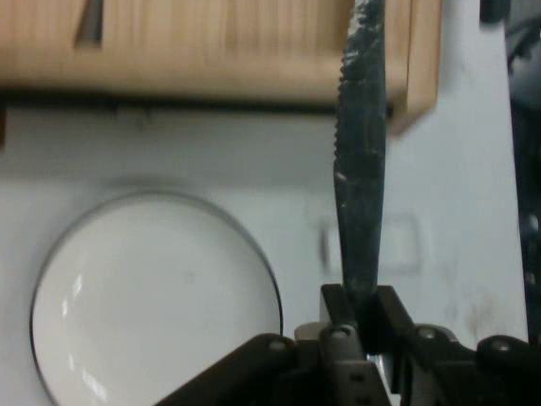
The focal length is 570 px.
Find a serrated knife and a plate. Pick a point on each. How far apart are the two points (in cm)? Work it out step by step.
Serrated knife: pixel (361, 167), depth ≈ 16.7 cm
Plate: pixel (151, 309), depth ≈ 42.4 cm
Offset in the image plane ≈ 14.0 cm
Depth offset = 42.4 − 16.7 = 25.7 cm
Distance = √(offset in the image plane² + depth offset²) = √(14.0² + 25.7²) = 29.3 cm
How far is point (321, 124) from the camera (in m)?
0.43
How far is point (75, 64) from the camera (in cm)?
32.5
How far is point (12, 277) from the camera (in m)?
0.43
